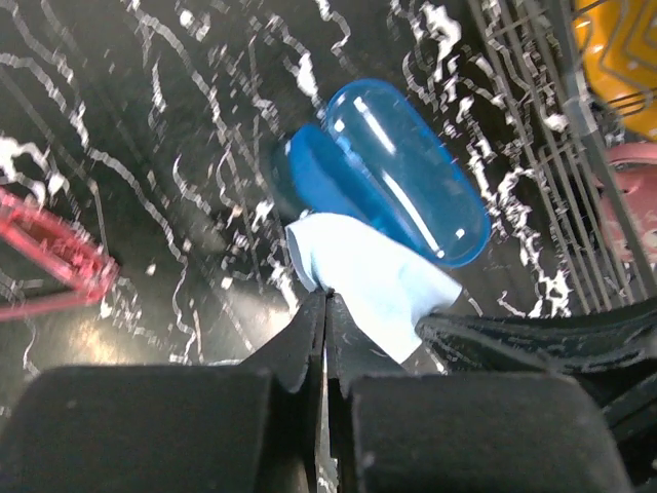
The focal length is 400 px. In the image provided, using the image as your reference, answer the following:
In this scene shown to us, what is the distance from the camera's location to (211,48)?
0.856 ft

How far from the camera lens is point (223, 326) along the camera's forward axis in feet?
0.905

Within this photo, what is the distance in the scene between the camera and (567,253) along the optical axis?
1.232ft

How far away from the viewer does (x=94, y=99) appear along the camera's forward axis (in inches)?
9.47

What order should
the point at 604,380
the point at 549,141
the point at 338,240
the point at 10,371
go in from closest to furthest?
the point at 604,380 → the point at 338,240 → the point at 10,371 → the point at 549,141

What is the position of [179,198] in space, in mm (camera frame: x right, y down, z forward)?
(-98, -34, 261)

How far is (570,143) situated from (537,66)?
3.02 inches

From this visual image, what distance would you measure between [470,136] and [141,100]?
0.823 feet

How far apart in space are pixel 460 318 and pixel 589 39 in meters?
0.281

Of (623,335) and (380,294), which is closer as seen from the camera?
(623,335)

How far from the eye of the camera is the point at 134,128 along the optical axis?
0.817 ft

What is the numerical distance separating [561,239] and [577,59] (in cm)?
18.9

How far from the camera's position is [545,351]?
150 millimetres

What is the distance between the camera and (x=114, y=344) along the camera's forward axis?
25.3 cm

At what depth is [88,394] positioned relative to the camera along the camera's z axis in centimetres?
3.2

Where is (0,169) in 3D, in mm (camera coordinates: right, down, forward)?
(-189, -46, 227)

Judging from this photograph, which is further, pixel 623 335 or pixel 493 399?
pixel 623 335

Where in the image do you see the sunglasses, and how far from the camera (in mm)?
(56, 258), 239 mm

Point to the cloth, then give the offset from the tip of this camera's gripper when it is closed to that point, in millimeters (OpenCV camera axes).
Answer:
(370, 271), offset (19, -10, 23)
